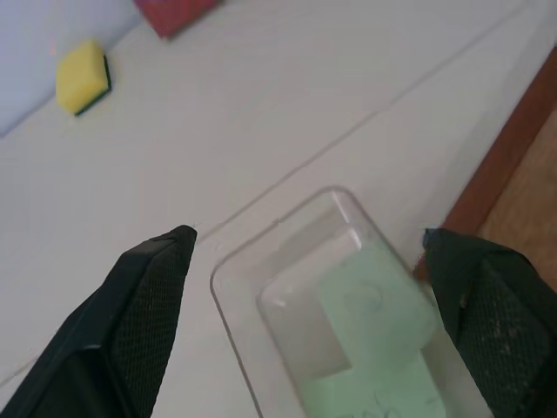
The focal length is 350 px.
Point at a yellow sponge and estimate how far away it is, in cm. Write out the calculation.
Position in the image: (82, 77)
Endpoints: (56, 97), (106, 59)
Size in pixels = sqrt((106 - 56)**2 + (97 - 59)**2) = 63 px
Real size ~ 8.6 cm
Distance = focal length * real size / size in pixels = 350 * 8.6 / 63 = 47.8 cm
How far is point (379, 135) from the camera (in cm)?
25.9
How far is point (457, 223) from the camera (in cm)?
20.0
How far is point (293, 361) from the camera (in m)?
0.215
